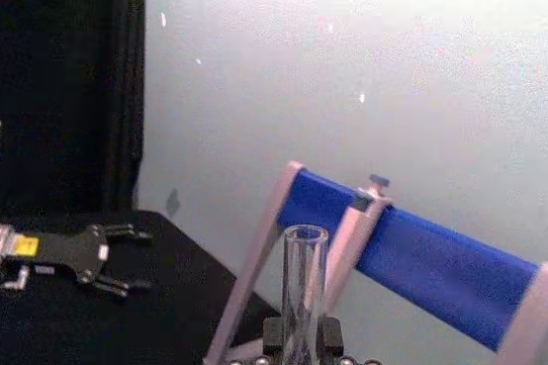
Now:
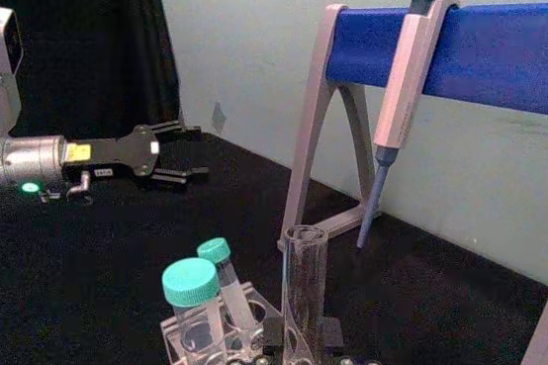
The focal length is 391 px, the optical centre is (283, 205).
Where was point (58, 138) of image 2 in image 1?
[7, 229]
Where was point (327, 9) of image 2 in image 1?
[289, 165]
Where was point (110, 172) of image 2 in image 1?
[51, 270]
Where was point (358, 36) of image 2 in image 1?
[310, 198]
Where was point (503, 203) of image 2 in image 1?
[415, 360]
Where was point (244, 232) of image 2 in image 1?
[174, 341]
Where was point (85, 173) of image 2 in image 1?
[25, 268]
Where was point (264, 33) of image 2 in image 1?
[232, 146]
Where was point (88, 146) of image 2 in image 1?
[36, 241]
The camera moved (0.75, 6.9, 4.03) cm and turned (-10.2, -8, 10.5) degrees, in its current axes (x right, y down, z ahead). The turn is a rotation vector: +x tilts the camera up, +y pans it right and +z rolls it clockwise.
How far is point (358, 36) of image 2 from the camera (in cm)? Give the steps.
Same point in image 1: (310, 198)
Lens distortion: small
Without the rotation = (310, 198) rotated by (10.2, 8, -10.5) degrees = (358, 117)
Parallax in y = 117 - 36 = 81 px
Pixels from centre = 117 - 205 = -88 px
Depth = (focal length * move down - pixels from centre * move ahead) / parallax = (391 * 6.9 - (-88) * 4.03) / 81 = (2697.9 - (-354.64)) / 81 = 3052.54 / 81 = 37.7 cm
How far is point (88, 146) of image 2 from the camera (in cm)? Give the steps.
Same point in image 1: (36, 241)
Lens distortion: small
Without the rotation = (36, 241) rotated by (10.2, 8, -10.5) degrees = (112, 208)
Parallax in y = 208 - 146 = 62 px
Pixels from centre = 208 - 205 = 3 px
Depth = (focal length * move down - pixels from centre * move ahead) / parallax = (391 * 6.9 - 3 * 4.03) / 62 = (2697.9 - 12.09) / 62 = 2685.81 / 62 = 43.3 cm
